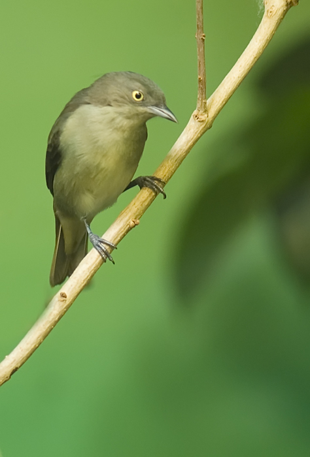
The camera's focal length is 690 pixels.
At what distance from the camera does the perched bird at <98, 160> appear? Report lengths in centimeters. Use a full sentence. The perched bird at <98, 160> has a depth from the camera of 25.6 cm.
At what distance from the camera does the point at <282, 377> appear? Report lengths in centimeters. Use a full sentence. The point at <282, 377> has a depth from the camera of 31.4 cm.
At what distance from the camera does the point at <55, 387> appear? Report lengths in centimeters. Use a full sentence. The point at <55, 387> has a depth from the camera of 30.8 cm.
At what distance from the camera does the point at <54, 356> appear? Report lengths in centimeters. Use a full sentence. The point at <54, 356> has a depth from the camera of 30.8 cm.
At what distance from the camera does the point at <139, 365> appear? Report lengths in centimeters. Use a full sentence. The point at <139, 365> has a depth from the camera of 31.5 cm.
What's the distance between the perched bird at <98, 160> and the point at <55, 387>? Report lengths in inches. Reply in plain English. Straight-line distance, the perched bird at <98, 160> to the point at <55, 387>: 4.4 in.
